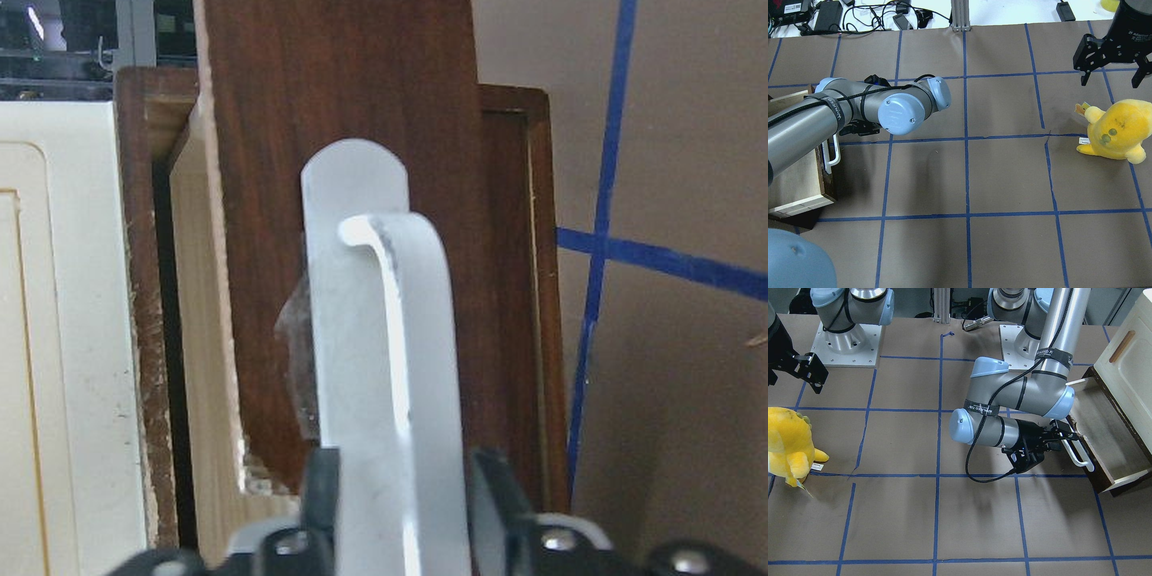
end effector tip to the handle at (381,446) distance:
0.4 inches
